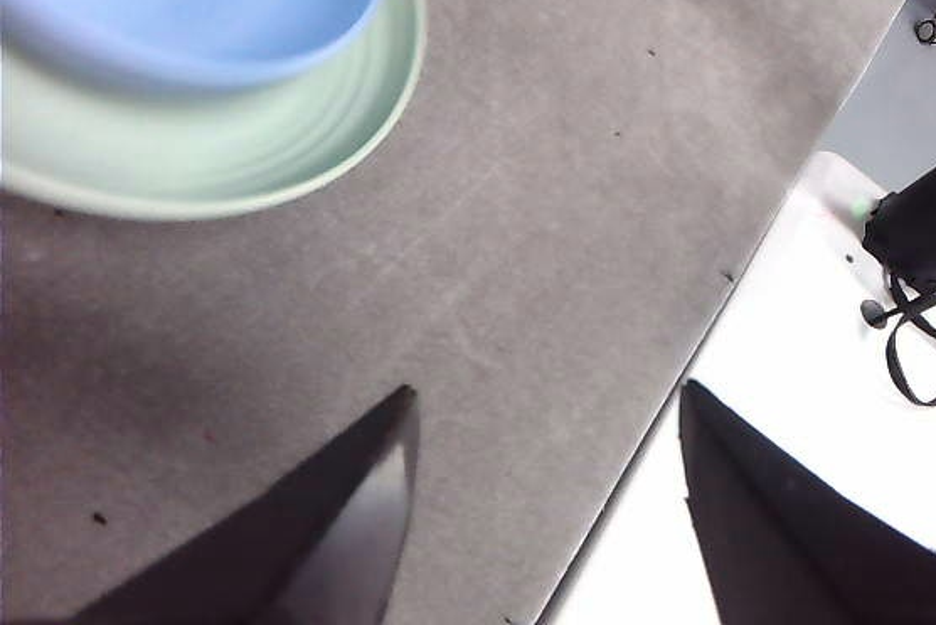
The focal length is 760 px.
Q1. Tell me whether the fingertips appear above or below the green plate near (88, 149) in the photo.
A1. In the photo, the fingertips are below the green plate near (88, 149).

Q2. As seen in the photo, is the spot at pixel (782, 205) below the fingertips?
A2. No.

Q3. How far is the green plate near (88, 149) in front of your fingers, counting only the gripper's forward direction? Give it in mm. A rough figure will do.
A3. Around 160 millimeters forward.

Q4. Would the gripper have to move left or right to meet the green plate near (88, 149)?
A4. For the green plate near (88, 149), it's left.

